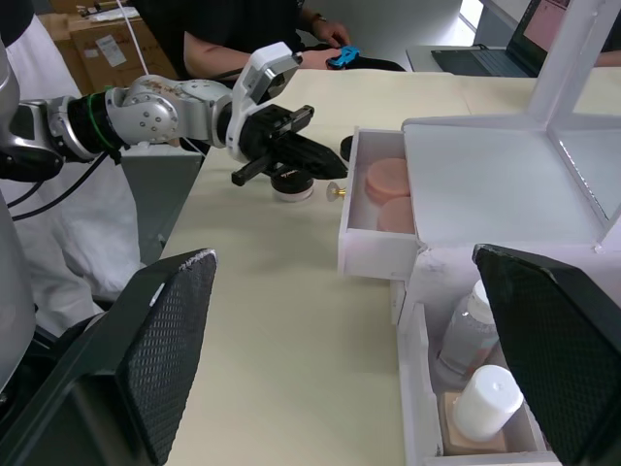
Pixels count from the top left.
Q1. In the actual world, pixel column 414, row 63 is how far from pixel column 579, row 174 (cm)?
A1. 92.4 cm

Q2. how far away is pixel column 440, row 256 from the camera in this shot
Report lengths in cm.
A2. 25.3 cm

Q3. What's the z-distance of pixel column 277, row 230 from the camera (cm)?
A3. 43.1 cm

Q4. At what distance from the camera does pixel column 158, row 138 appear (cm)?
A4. 39.0 cm

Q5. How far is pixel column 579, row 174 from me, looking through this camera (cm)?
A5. 29.7 cm

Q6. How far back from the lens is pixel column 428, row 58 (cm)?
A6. 112.1 cm

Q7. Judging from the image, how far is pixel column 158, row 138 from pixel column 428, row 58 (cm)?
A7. 98.1 cm

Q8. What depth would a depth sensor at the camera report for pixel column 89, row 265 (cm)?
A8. 100.3 cm

